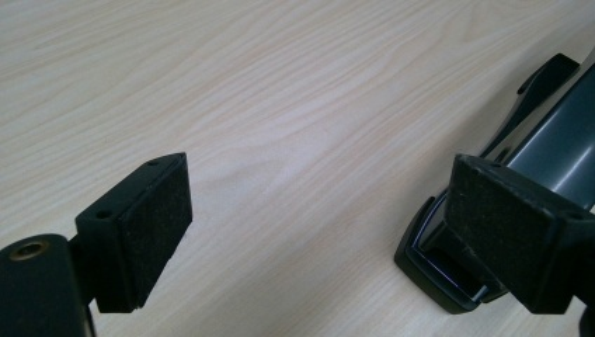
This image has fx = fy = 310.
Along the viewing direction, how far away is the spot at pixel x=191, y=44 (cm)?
24.1 centimetres

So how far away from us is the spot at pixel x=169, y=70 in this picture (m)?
0.227 metres

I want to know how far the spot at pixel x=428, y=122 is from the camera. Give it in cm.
22.4 centimetres

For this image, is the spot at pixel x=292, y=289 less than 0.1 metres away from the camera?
no

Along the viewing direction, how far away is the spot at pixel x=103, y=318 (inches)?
6.0 inches

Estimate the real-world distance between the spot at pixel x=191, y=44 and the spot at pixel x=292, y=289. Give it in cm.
19.8 centimetres

